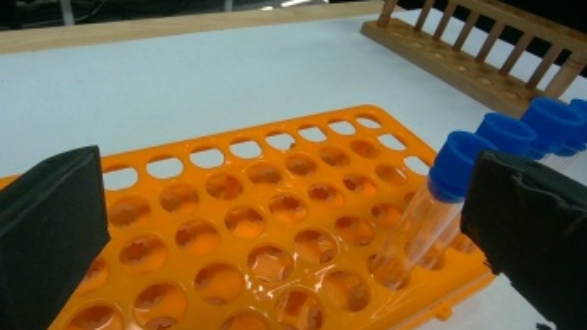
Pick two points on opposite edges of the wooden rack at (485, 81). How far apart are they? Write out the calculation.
Real size ≈ 21.8 cm
Opposite edges: (382, 12), (571, 83)
Size in pixels = √((571 − 382)² + (83 − 12)²) = 202 px
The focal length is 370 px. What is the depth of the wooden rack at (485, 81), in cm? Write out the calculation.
Distance = focal length × real size ÷ size in pixels = 370 × 21.8 ÷ 202 = 39.9 cm
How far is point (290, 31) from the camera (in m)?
0.460
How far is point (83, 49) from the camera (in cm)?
35.9
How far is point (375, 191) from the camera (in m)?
0.189
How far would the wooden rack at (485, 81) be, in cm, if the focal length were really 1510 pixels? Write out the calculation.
Distance = focal length × real size ÷ size in pixels = 1510 × 21.8 ÷ 202 = 163.0 cm
